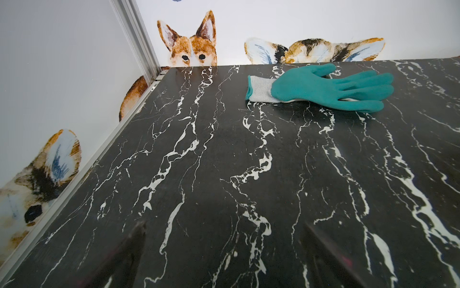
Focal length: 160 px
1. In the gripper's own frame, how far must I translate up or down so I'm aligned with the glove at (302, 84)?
The gripper should go 46 millimetres up.
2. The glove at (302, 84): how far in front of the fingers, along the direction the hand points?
Approximately 213 millimetres.
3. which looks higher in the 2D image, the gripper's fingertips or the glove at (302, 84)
The glove at (302, 84) is higher in the 2D image.
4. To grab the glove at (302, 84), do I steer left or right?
Hmm, right.
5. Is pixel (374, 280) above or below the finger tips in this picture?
In the picture, pixel (374, 280) is below the finger tips.
